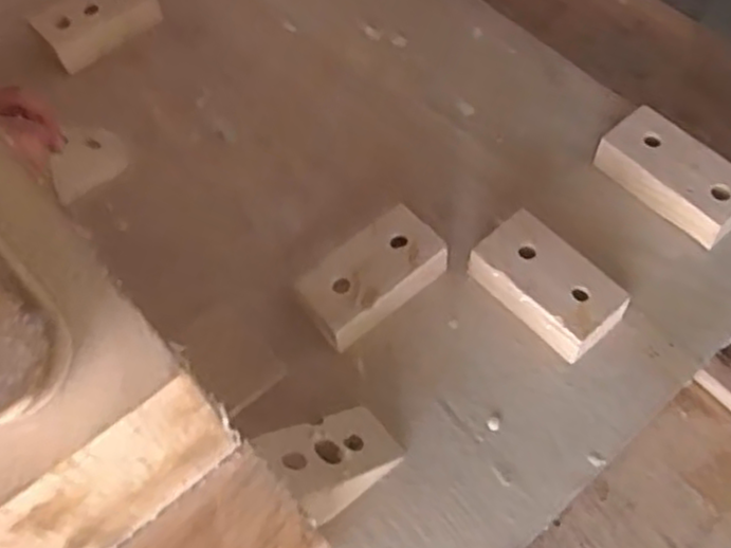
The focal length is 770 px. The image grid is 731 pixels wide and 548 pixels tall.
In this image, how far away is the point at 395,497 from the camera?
1.183ft

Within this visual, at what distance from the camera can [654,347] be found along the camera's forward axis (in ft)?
1.279

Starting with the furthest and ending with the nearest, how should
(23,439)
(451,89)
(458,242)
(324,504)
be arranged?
(451,89) → (458,242) → (324,504) → (23,439)

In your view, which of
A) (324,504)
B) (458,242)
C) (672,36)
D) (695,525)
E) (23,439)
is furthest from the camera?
(672,36)

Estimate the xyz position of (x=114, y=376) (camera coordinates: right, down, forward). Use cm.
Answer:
(-2.8, 1.1, 8.9)

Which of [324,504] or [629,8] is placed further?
[629,8]

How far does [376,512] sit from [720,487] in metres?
0.181

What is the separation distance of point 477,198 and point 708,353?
151 mm

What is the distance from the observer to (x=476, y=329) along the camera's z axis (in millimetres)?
403

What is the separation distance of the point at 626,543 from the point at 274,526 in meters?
0.310

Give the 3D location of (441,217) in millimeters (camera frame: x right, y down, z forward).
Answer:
(44, -33, 446)

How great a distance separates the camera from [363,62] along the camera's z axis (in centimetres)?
50.7

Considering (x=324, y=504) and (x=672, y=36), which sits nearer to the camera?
(x=324, y=504)

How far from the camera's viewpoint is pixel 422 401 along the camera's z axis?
384 millimetres

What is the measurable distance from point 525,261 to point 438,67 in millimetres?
171

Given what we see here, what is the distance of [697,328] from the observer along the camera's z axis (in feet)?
1.287

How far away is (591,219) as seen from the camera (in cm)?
43.7

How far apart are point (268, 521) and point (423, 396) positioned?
0.270m

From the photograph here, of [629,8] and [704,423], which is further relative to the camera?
[629,8]

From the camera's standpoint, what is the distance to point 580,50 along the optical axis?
562 mm

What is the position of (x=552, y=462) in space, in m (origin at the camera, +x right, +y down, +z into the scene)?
(0.089, 0.090, 0.365)

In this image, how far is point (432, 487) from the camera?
1.189 ft

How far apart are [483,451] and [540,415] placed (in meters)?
0.033
